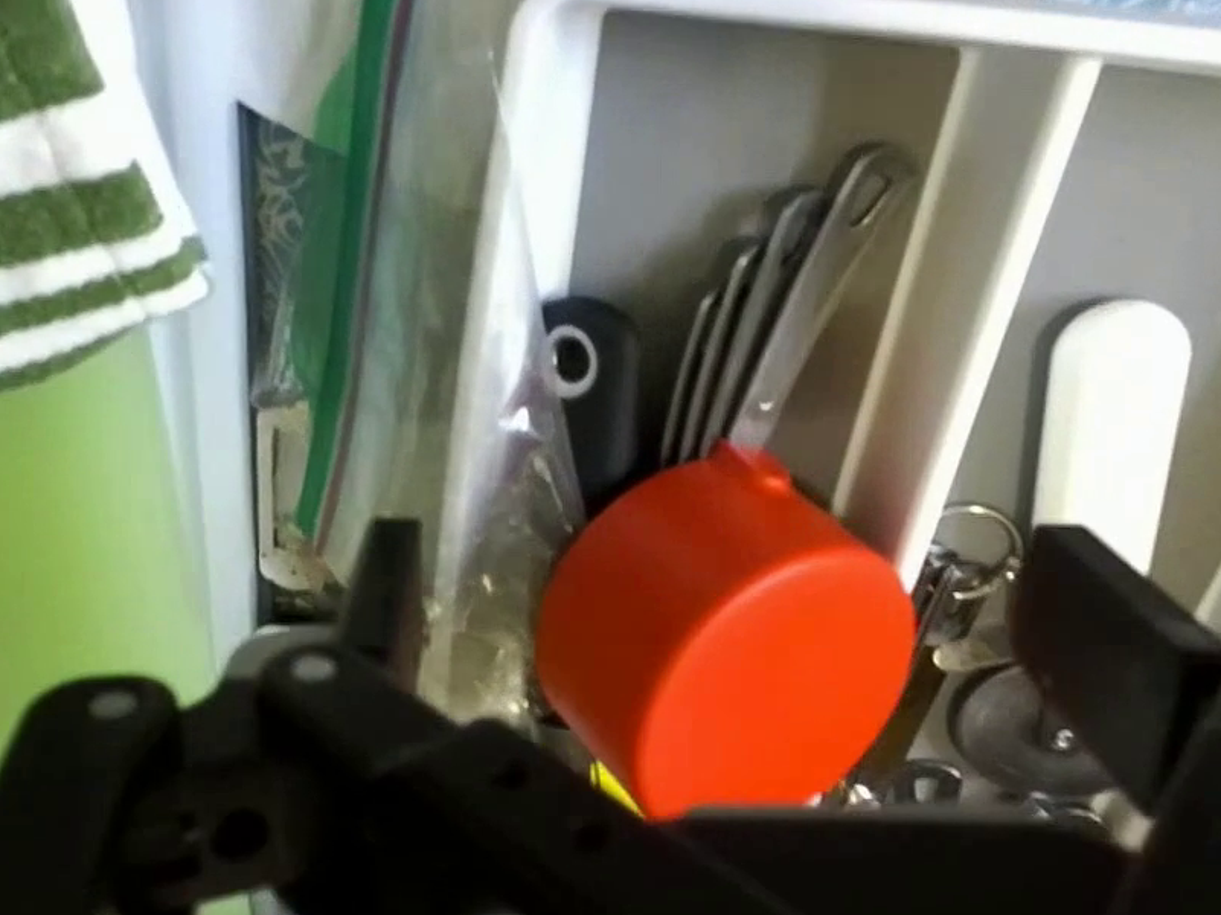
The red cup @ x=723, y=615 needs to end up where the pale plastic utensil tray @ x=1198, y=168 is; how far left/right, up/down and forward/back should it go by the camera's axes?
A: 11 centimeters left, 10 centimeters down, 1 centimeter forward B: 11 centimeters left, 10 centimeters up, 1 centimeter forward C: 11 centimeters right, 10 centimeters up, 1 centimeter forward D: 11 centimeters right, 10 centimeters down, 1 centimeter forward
C
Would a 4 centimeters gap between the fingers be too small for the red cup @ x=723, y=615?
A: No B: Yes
B
